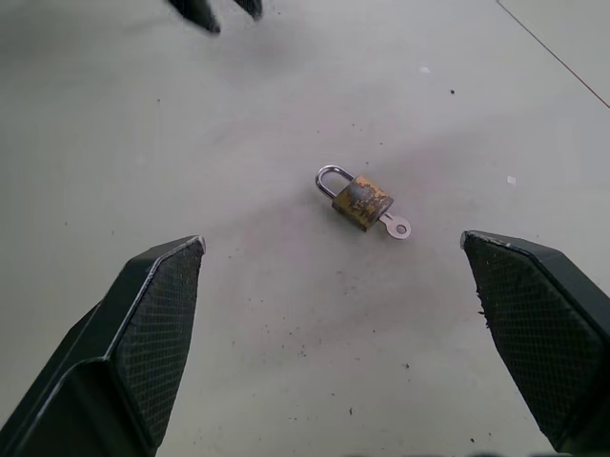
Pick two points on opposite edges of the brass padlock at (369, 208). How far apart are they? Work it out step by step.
True size ≈ 5.9 cm
Endpoints: (319, 170), (407, 236)
Size in pixels = √((407 − 319)² + (236 − 170)²) = 110 px
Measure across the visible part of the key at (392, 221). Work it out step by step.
True size ≈ 1.8 cm
Endpoints: (384, 213), (407, 236)
Size in pixels = √((407 − 384)² + (236 − 213)²) = 33 px
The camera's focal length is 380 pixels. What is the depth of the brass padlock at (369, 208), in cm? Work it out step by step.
Distance = focal length × true size ÷ size in pixels = 380 × 5.9 ÷ 110 = 20.4 cm
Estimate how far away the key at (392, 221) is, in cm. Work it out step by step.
Distance = focal length × true size ÷ size in pixels = 380 × 1.8 ÷ 33 = 20.7 cm
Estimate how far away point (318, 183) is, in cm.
20.5
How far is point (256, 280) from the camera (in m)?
0.18
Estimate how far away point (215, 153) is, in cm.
21.3
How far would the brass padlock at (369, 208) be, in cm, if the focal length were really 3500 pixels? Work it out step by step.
Distance = focal length × true size ÷ size in pixels = 3500 × 5.9 ÷ 110 = 187.7 cm
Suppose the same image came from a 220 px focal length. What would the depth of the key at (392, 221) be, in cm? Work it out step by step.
Distance = focal length × true size ÷ size in pixels = 220 × 1.8 ÷ 33 = 12.0 cm
